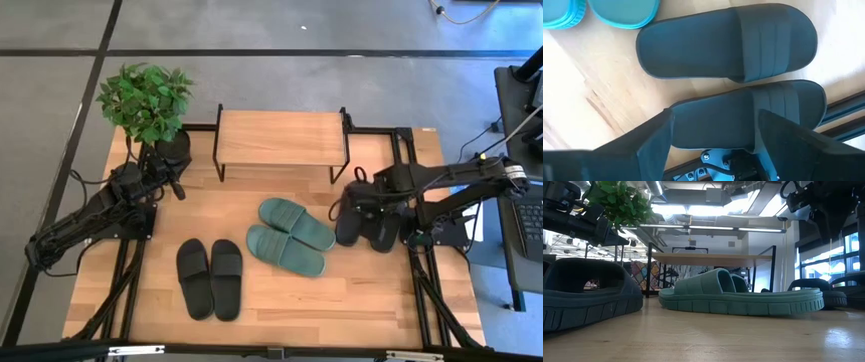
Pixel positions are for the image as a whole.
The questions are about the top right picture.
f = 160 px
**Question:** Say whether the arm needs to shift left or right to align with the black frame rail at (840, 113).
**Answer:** Right.

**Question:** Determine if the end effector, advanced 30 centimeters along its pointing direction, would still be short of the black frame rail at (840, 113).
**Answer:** Nope.

